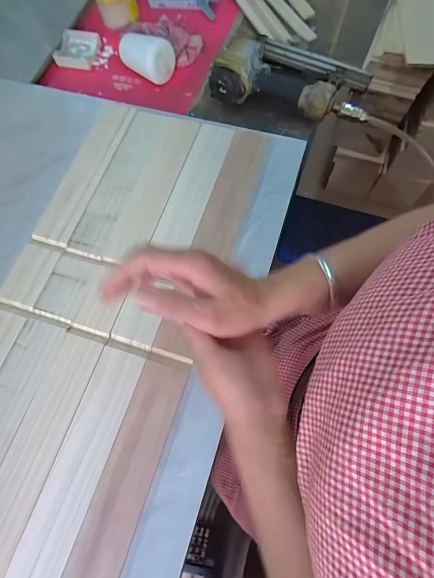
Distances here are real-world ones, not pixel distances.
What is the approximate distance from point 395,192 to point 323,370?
673 mm

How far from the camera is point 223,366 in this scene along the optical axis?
0.857 feet

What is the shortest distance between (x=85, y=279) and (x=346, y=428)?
0.38 m

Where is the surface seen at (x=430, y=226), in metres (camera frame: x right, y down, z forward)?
(0.143, -0.042, 0.213)

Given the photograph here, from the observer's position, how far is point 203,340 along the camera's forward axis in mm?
264

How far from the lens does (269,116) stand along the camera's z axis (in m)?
0.54

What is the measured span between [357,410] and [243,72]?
529mm

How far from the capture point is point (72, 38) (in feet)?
2.10

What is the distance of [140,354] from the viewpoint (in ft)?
1.31

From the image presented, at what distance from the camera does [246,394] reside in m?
0.26

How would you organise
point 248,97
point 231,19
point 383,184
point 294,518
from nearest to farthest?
point 294,518 → point 248,97 → point 231,19 → point 383,184

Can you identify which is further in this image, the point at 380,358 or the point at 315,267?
the point at 315,267

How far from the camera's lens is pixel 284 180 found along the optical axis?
0.48m

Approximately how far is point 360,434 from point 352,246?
0.20m

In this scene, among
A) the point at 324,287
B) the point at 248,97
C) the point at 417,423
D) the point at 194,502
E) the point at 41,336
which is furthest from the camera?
the point at 248,97

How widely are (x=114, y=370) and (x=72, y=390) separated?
0.06m

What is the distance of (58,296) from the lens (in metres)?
0.43

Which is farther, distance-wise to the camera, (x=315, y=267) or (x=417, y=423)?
(x=315, y=267)

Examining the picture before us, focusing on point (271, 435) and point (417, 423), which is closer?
point (417, 423)

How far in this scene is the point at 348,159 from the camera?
703mm

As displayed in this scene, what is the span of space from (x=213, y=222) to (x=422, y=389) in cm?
36.8

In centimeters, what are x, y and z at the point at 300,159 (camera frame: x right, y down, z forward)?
(12.9, -20.0, 49.5)

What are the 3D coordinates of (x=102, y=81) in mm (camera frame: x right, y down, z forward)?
(-220, -401, 620)
